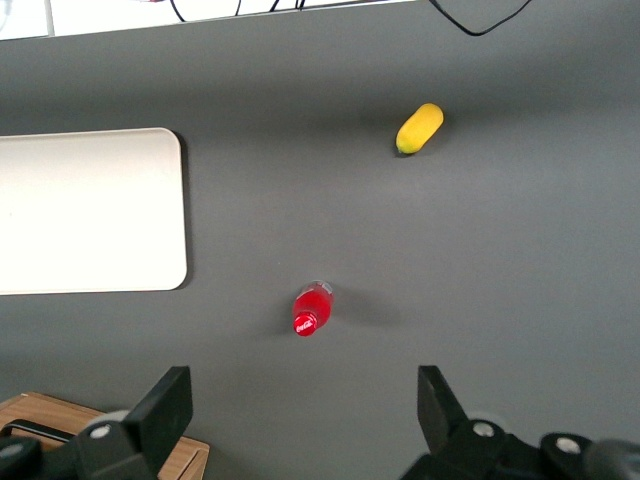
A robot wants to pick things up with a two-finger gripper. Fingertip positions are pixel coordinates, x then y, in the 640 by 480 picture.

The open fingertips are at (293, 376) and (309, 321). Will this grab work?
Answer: No

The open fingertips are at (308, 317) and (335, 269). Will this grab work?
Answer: No

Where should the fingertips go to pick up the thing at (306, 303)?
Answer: [[284, 314], [330, 317]]

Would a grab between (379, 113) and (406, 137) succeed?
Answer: No

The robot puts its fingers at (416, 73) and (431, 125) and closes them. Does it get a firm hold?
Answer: No

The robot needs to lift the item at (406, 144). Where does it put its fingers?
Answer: [[404, 115], [432, 143]]

